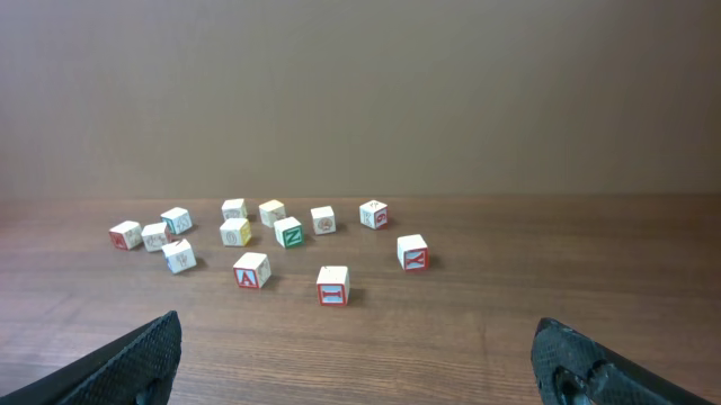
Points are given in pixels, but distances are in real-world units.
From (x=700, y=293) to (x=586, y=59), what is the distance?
0.318 m

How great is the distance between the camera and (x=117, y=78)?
60.8 cm

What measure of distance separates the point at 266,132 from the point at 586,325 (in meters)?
0.513

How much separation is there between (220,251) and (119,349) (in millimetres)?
457

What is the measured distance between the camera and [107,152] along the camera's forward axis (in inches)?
26.60

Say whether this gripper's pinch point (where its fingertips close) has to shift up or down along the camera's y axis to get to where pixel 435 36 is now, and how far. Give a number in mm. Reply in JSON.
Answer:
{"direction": "up", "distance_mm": 267}

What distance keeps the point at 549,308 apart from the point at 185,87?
23.83 inches

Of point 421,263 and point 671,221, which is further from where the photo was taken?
point 671,221

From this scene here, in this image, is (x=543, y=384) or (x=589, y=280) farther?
(x=589, y=280)

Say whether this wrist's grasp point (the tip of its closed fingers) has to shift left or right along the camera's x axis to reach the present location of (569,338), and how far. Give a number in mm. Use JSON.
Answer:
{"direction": "right", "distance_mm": 47}

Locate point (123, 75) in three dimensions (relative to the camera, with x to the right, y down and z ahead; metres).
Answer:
(-0.390, -0.211, 0.605)

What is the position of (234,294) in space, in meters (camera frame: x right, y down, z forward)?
(-0.139, 0.105, 0.416)

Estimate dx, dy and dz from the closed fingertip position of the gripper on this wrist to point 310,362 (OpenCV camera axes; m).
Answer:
(-0.041, 0.106, 0.225)

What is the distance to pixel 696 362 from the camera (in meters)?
0.290

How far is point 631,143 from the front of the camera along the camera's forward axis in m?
0.535

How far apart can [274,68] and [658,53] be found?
53.5cm

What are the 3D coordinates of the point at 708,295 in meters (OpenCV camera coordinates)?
(0.344, 0.092, 0.355)

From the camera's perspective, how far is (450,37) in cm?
50.8

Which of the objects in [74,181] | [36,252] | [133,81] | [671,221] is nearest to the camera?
[671,221]

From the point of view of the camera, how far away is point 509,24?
0.490 meters

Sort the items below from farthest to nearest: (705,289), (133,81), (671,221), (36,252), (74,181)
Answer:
(74,181) > (133,81) > (36,252) > (671,221) > (705,289)

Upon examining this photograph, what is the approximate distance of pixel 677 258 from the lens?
1.353 feet

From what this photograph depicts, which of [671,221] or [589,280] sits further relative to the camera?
[671,221]

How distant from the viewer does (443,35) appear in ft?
1.667

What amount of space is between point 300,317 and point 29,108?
0.674 meters

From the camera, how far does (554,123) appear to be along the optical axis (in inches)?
21.20

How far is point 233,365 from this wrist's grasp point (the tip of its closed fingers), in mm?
277
